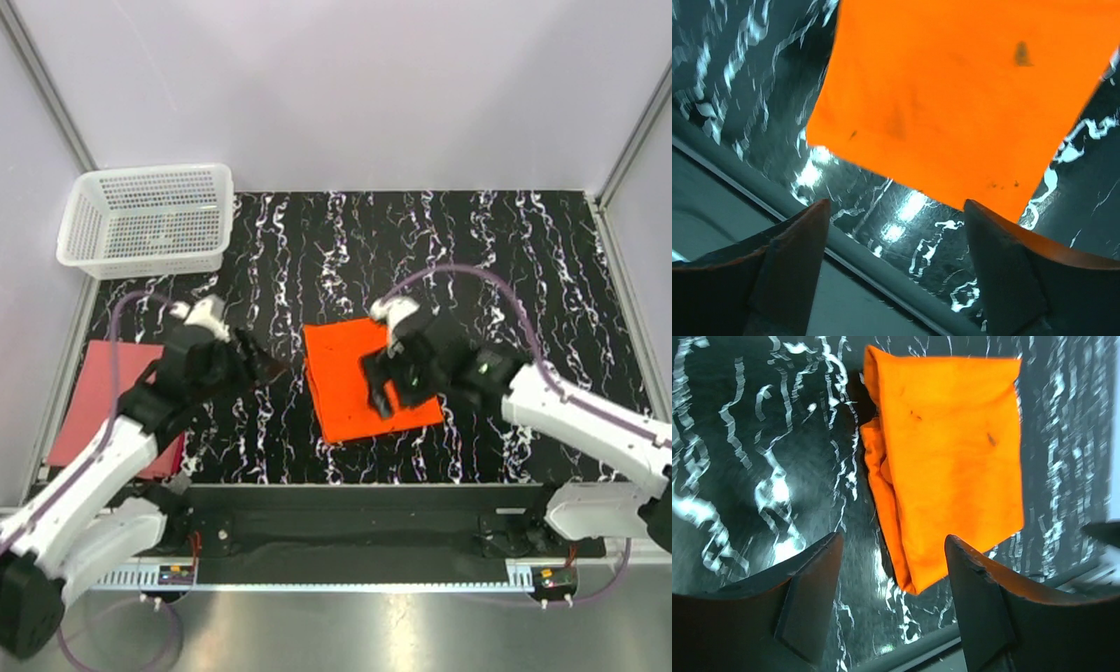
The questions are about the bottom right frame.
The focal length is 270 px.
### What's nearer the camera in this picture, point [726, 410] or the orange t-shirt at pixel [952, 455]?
point [726, 410]

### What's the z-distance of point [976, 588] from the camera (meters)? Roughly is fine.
0.10 m

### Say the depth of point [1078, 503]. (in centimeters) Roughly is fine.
55 cm

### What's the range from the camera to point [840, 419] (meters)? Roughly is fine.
0.25 m

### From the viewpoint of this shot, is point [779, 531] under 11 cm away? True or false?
false

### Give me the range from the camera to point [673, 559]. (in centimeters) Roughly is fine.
19 cm

